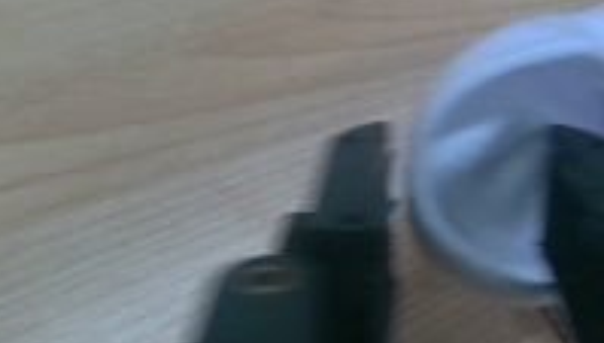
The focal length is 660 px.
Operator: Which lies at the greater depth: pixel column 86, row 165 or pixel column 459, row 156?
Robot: Pixel column 86, row 165.
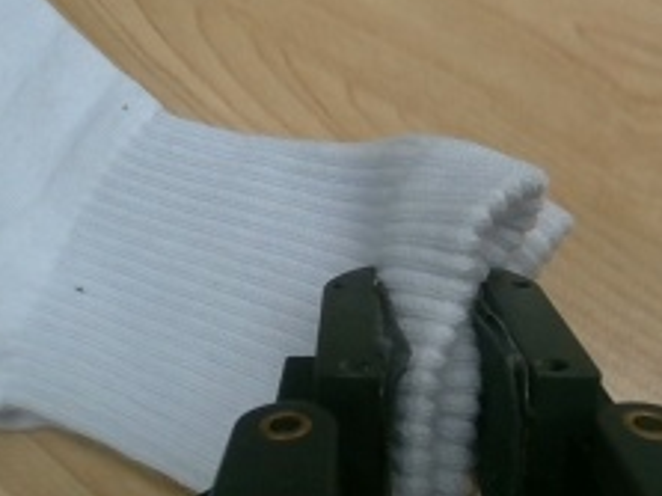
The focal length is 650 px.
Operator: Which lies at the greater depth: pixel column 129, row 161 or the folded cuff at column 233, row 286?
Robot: Pixel column 129, row 161.
